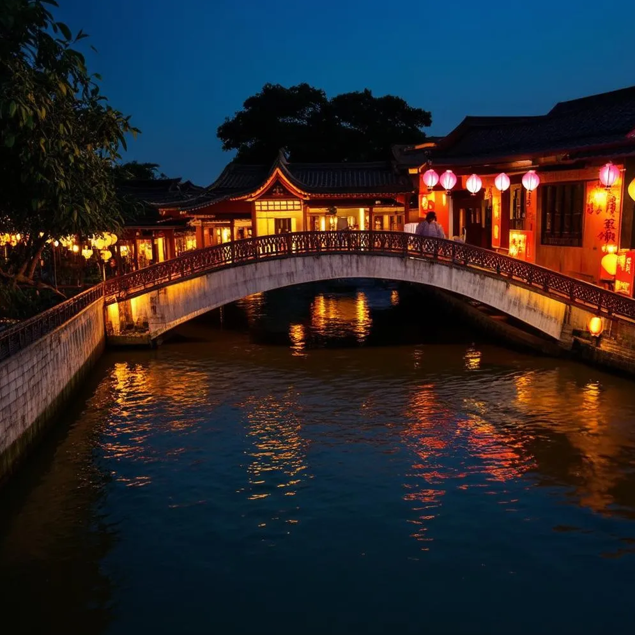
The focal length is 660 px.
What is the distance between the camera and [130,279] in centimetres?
2322

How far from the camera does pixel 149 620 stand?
8.32 meters

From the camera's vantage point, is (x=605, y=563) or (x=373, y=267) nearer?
(x=605, y=563)

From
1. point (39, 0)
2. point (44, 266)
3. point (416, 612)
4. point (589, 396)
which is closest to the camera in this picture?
point (416, 612)

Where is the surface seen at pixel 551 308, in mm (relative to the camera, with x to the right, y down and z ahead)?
(7457, -275, 21163)

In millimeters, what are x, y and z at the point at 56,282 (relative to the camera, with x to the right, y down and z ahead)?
(-11466, -1530, 29172)

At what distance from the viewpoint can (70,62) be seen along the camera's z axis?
1326 centimetres

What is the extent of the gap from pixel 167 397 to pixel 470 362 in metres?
9.82

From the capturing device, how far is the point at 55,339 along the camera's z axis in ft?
52.7

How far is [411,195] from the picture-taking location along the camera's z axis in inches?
1491

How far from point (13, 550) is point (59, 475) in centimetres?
302

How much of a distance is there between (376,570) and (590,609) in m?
2.79

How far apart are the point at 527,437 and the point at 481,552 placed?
18.1 feet

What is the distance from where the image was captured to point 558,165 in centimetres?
2201

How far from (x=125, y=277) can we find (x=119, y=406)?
6987 mm

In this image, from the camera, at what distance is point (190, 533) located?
10.5 m

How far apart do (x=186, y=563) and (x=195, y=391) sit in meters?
9.38

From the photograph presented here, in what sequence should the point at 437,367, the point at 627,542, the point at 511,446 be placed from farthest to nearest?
the point at 437,367, the point at 511,446, the point at 627,542

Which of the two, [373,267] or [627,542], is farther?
[373,267]

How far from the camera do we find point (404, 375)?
66.7 feet

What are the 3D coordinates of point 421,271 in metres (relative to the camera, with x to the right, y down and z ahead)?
(3.66, -1.62, 23.28)

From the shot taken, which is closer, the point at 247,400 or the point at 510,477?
the point at 510,477

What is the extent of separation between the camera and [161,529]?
35.1 feet
